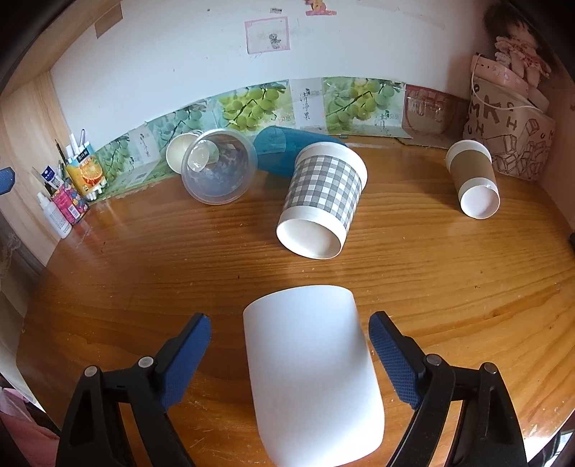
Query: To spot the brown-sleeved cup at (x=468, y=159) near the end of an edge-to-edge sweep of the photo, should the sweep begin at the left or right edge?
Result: Left.
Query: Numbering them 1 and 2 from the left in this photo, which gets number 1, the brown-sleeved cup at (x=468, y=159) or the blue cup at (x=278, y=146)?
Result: The blue cup.
